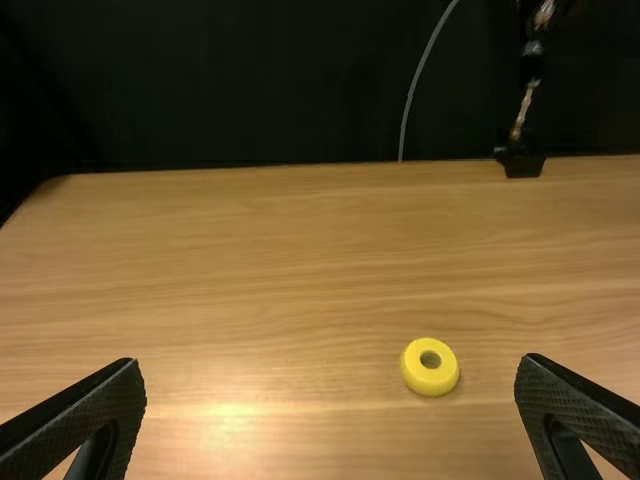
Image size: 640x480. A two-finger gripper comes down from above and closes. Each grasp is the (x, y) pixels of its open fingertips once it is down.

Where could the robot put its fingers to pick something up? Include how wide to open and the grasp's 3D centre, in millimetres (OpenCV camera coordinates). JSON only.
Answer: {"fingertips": [[387, 355], [469, 388]], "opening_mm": 69, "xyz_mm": [87, 112, 326]}

